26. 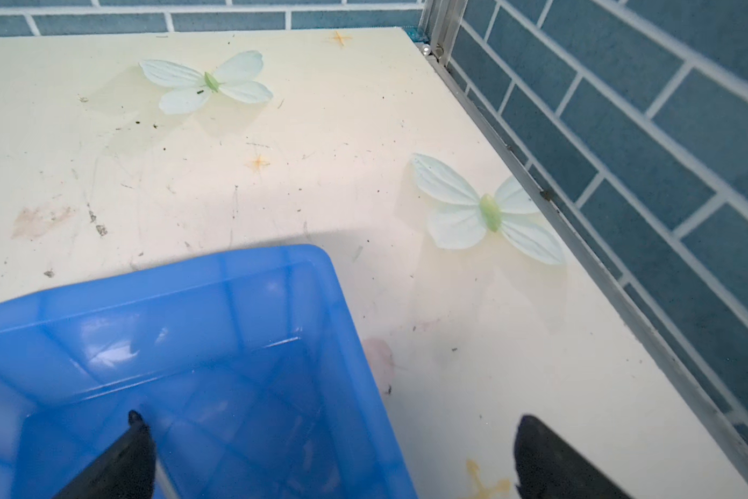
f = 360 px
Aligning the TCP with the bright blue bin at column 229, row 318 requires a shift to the left.
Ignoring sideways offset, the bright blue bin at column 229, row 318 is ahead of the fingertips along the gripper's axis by 5.3 centimeters.
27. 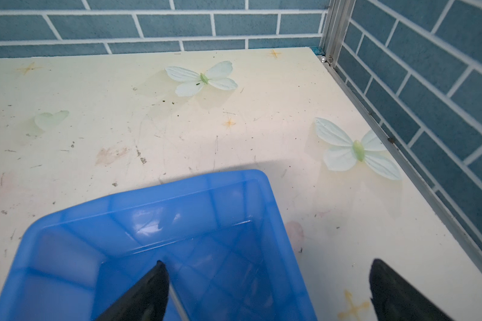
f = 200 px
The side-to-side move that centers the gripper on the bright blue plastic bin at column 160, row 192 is 6.4 centimeters to the left.
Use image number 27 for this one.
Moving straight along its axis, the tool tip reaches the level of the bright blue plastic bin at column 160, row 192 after 4.3 centimeters.
